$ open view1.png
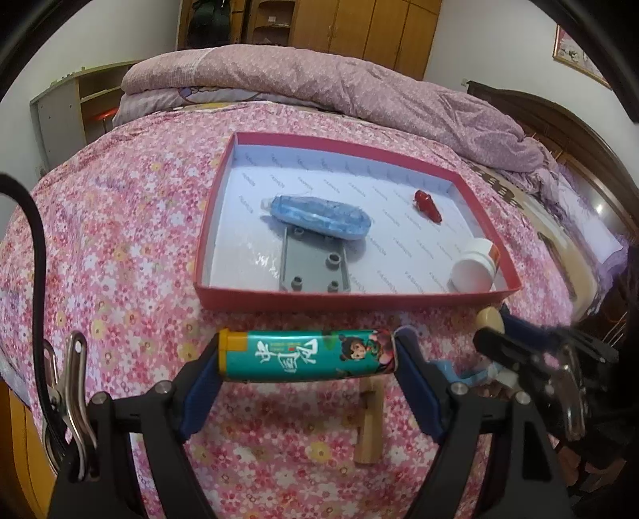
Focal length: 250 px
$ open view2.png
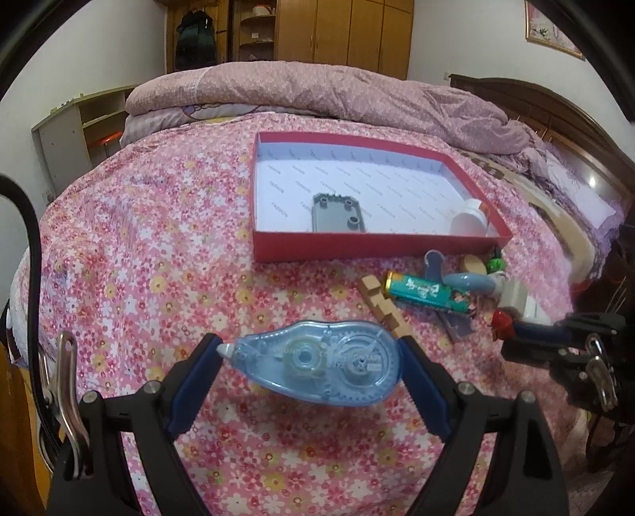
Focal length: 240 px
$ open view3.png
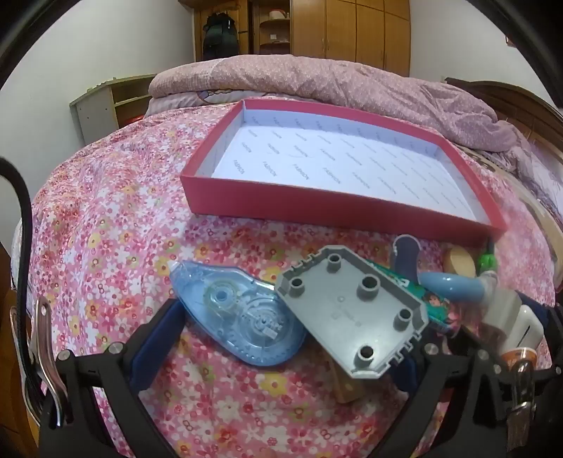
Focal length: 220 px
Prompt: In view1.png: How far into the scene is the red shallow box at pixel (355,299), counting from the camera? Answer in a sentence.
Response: The red shallow box at pixel (355,299) is at a depth of 0.139 meters.

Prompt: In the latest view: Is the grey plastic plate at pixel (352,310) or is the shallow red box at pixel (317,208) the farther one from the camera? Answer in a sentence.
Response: From the camera's viewpoint, the farther of the grey plastic plate at pixel (352,310) and the shallow red box at pixel (317,208) is the shallow red box.

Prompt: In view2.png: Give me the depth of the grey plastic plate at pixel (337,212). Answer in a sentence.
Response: The estimated depth of the grey plastic plate at pixel (337,212) from the camera is 0.216 meters.

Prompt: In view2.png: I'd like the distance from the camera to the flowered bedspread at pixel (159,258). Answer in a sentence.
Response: Relative to the camera, the flowered bedspread at pixel (159,258) sits at a depth of 0.153 meters.

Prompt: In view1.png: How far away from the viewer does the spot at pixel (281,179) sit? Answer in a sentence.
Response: The distance between the lens and the spot at pixel (281,179) is 0.219 meters.

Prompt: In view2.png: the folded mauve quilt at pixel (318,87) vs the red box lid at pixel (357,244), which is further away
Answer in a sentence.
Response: Of the folded mauve quilt at pixel (318,87) and the red box lid at pixel (357,244), the one with the larger depth is the folded mauve quilt.

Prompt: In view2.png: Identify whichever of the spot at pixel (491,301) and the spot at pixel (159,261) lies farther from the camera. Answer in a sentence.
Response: Between the spot at pixel (491,301) and the spot at pixel (159,261), the one lying at greater depth is the spot at pixel (491,301).

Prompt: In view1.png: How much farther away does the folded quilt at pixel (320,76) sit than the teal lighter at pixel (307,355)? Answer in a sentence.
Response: With the teal lighter at pixel (307,355) set to zero depth, the folded quilt at pixel (320,76) sits at 0.442 meters.

